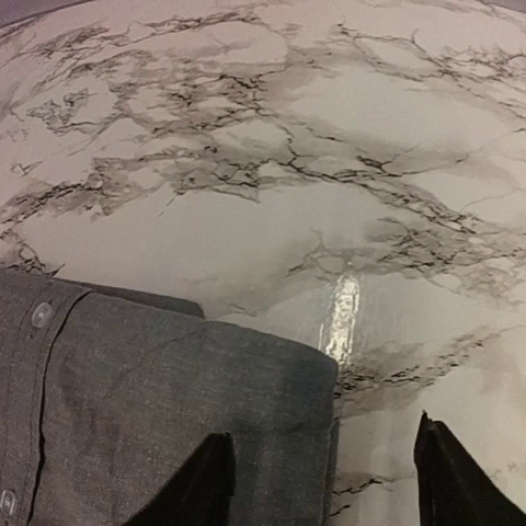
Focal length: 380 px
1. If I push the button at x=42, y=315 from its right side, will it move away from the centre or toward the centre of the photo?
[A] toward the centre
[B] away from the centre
B
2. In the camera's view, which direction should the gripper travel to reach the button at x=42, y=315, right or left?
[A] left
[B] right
A
